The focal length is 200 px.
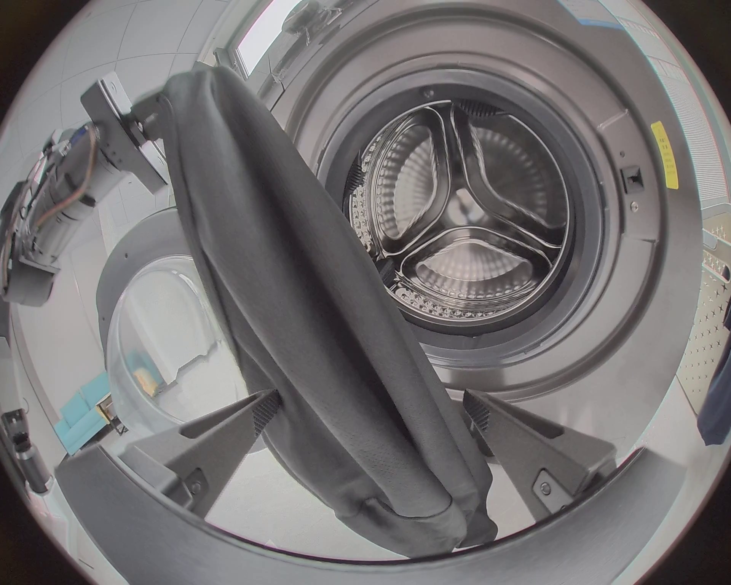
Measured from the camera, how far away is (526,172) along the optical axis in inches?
11.36

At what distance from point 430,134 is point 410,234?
9.80 inches

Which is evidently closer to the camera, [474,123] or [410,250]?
[474,123]

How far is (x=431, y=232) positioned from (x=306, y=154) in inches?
13.30

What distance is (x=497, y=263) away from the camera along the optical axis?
15.90 inches

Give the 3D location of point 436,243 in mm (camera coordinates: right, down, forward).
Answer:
(174, -118, 467)

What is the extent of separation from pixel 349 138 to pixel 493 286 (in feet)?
1.397

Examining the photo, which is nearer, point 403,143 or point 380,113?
point 380,113

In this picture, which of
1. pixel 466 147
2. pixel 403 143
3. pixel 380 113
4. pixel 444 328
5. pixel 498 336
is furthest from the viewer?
pixel 403 143

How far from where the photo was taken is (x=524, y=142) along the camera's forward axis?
0.262 metres

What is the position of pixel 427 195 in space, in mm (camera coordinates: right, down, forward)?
(141, -225, 422)

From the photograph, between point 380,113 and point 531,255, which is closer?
point 380,113

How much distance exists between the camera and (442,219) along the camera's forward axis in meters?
0.426

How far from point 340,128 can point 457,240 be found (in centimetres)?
35.8

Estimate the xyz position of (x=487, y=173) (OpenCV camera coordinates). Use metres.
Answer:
(0.247, -0.241, 0.327)

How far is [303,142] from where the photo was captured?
21.0cm

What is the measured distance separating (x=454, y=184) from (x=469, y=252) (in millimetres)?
160

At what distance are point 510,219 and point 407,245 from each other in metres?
0.261

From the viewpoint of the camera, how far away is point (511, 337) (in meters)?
0.184

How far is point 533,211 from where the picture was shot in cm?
31.4

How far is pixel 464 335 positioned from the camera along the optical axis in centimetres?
26.4

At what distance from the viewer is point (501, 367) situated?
19.6 cm

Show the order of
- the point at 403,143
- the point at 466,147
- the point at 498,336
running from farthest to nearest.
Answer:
the point at 403,143, the point at 466,147, the point at 498,336
